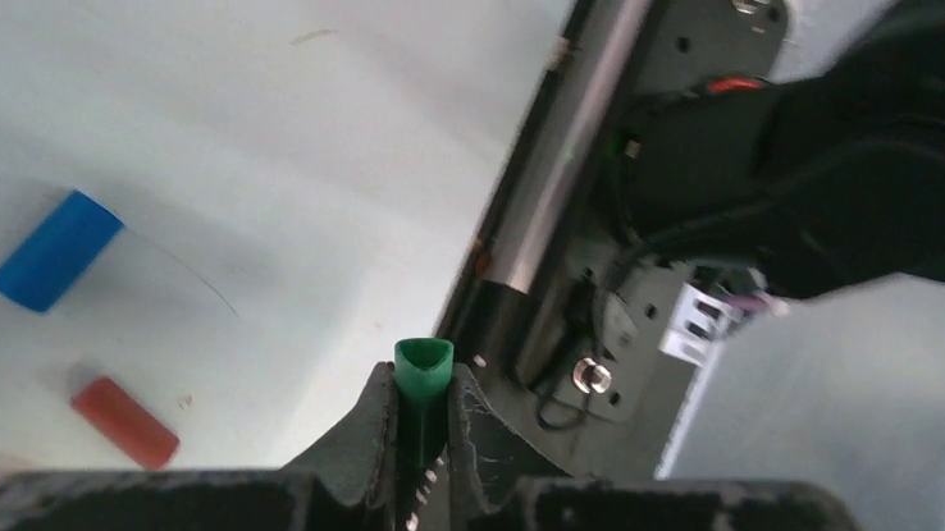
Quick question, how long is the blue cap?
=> 3.1 centimeters
